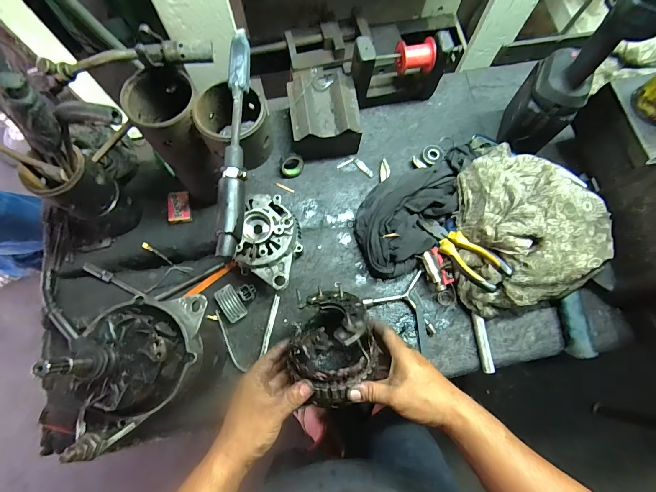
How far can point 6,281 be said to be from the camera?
141.3 cm

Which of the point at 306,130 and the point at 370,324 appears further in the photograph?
the point at 306,130

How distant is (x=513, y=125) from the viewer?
0.59 metres

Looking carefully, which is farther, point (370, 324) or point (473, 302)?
point (473, 302)

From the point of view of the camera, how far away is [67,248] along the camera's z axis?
23.28 inches

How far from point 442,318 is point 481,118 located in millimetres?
418

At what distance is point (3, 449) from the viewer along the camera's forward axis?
128.8cm

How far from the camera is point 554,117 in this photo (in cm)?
53.7

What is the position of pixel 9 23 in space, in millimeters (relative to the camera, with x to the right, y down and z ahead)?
(-368, -257, 387)

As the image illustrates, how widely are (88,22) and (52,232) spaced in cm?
35.8

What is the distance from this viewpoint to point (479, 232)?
1.713 feet

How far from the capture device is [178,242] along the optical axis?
612 millimetres

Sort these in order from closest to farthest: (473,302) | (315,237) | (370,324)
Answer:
(370,324) < (473,302) < (315,237)

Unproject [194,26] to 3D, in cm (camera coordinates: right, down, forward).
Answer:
(-25.1, -41.4, 63.0)

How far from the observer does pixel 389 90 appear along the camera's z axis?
2.131 feet

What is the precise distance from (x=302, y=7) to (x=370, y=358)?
1893 millimetres

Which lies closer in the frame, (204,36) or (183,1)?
(183,1)

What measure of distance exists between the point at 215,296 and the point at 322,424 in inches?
35.12

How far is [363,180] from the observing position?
0.64 m

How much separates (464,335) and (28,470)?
1.72m

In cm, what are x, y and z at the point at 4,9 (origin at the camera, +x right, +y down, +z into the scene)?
(-36.5, -26.7, 37.8)

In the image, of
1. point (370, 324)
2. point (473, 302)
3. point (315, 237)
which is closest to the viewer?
point (370, 324)

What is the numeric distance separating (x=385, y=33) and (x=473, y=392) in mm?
1377
